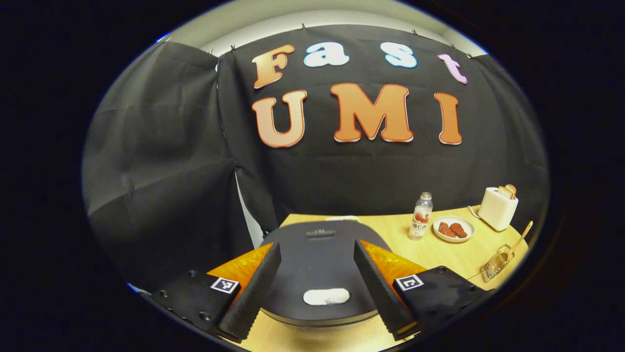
In this image, the depth of the spot at (392, 131) is roughly 56 centimeters.
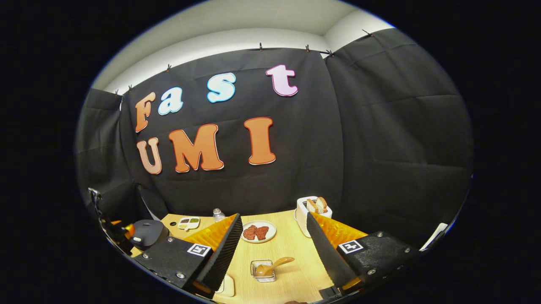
In this image, the depth of the spot at (257, 159) is roughly 77 centimeters.
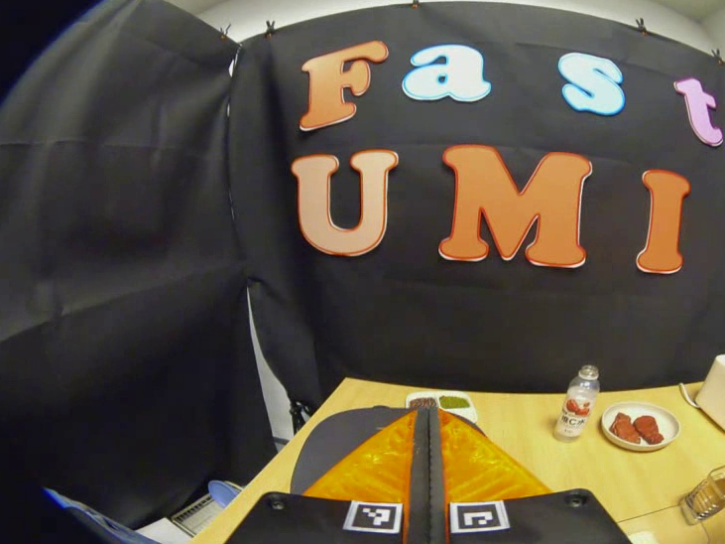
In this image, the depth of the spot at (532, 350) is roughly 67 centimeters.
